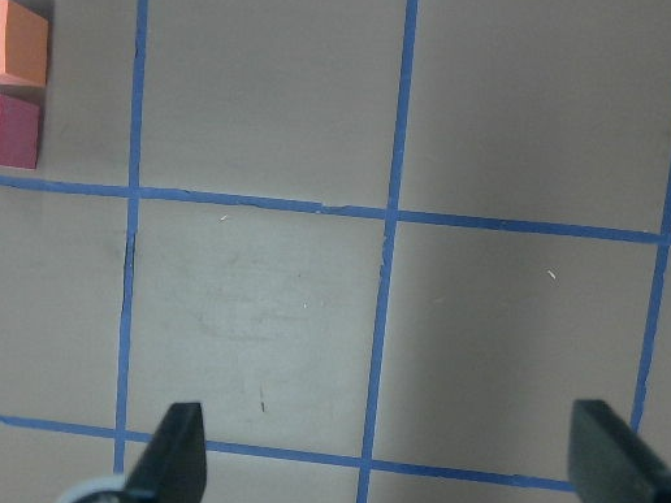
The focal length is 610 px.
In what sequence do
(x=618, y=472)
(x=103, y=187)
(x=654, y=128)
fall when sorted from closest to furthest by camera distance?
(x=618, y=472) → (x=654, y=128) → (x=103, y=187)

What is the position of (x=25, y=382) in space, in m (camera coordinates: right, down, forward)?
(-0.304, 0.129, 0.596)

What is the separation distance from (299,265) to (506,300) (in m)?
0.191

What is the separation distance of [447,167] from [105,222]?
1.053 ft

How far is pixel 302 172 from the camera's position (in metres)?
0.554

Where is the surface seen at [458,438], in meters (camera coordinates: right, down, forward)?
(0.115, 0.175, 0.565)

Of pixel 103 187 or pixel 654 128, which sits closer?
pixel 654 128

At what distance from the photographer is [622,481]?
0.115m

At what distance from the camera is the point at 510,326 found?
55.1cm

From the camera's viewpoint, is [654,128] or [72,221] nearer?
[654,128]

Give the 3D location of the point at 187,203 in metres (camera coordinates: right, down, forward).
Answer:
(-0.137, -0.045, 0.566)

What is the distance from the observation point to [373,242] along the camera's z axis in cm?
55.5

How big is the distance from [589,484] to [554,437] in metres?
0.467

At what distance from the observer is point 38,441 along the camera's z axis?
601 mm

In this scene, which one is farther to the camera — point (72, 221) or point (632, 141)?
point (72, 221)

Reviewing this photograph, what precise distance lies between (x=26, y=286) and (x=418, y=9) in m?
0.446

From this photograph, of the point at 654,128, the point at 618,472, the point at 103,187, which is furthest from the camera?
the point at 103,187

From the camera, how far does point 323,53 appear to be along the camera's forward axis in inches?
21.40

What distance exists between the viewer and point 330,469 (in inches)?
22.75

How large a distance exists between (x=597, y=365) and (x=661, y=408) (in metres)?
0.070

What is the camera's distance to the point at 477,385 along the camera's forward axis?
0.558 meters

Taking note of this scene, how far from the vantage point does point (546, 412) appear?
1.821ft

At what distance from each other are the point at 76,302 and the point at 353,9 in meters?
0.374
